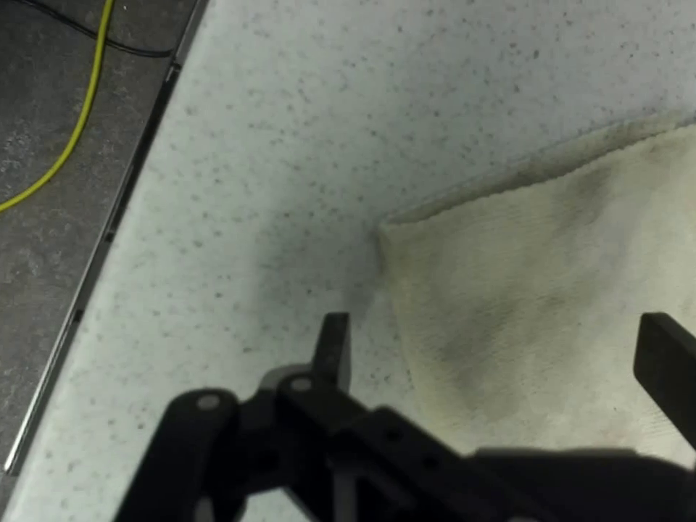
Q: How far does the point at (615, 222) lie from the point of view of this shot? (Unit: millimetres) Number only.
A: 207
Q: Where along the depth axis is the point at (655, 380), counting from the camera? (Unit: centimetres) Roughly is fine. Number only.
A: 14
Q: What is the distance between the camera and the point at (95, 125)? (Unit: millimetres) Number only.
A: 941
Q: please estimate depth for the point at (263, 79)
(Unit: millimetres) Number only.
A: 155
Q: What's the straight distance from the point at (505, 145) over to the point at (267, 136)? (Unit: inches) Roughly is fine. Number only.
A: 3
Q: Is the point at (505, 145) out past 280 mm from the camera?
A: No.
